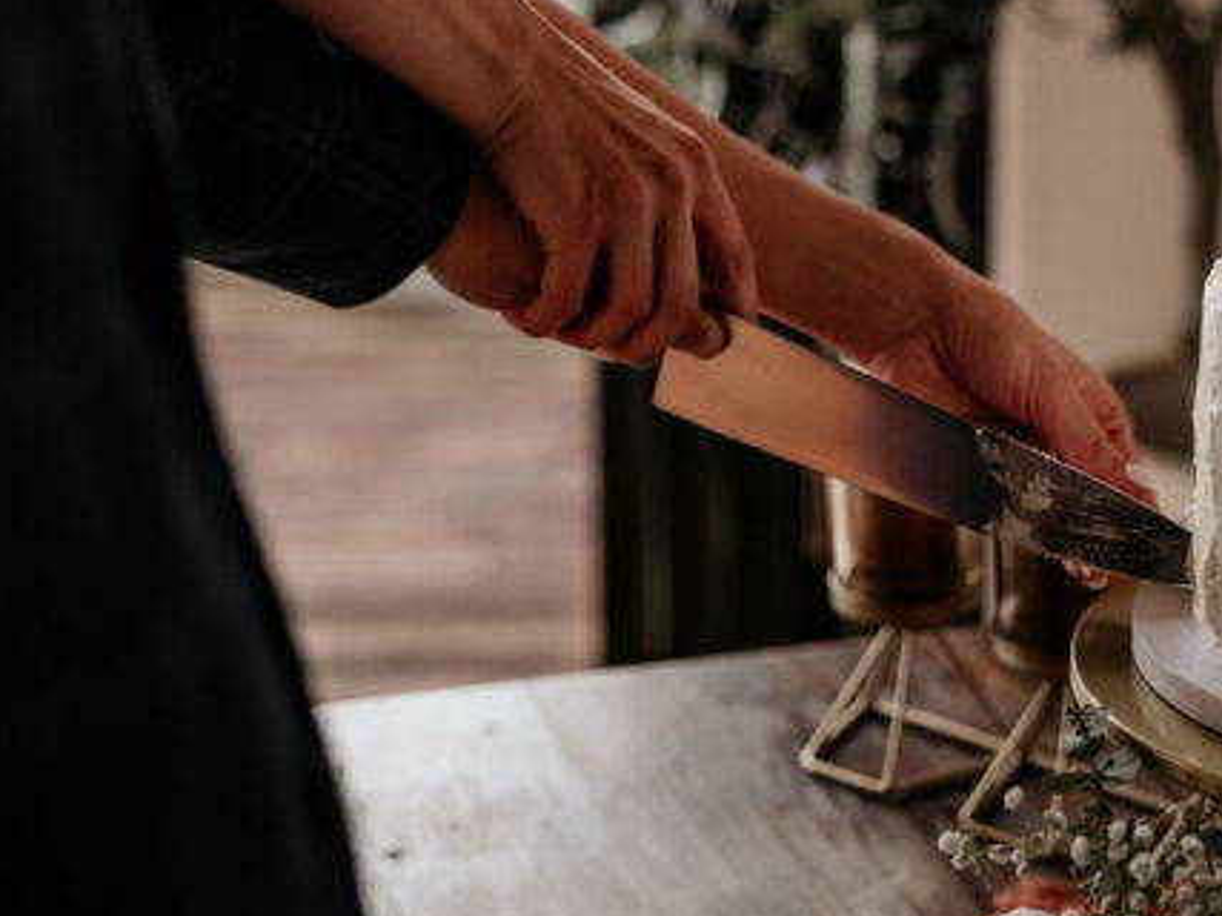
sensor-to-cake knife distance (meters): 1.45
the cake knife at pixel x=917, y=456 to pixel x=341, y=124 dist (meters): 0.28
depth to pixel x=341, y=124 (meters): 1.33
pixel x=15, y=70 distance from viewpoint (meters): 0.89
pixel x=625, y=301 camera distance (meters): 1.40
